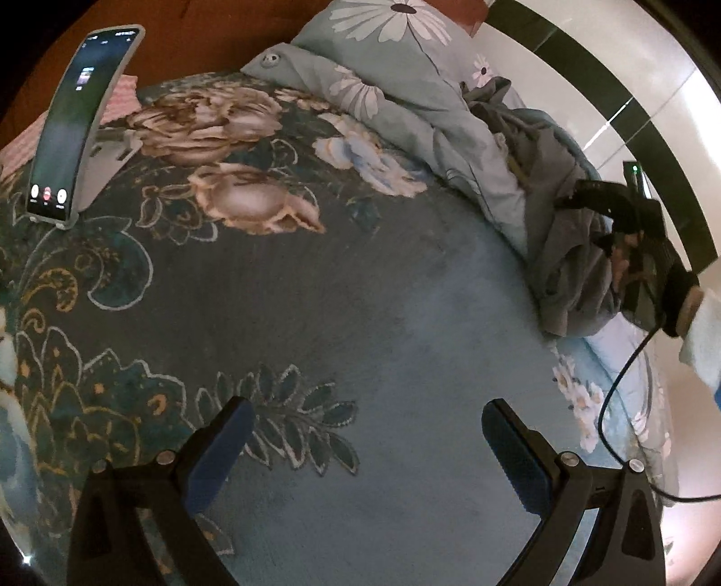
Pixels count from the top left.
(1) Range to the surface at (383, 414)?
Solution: 17.1 centimeters.
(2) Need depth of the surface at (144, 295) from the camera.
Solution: 13.3 centimeters.
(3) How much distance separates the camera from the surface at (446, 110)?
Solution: 32.2 centimeters.
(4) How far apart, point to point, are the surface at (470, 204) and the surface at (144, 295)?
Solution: 41.6 centimeters.
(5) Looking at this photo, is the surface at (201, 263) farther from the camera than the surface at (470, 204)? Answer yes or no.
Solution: No.
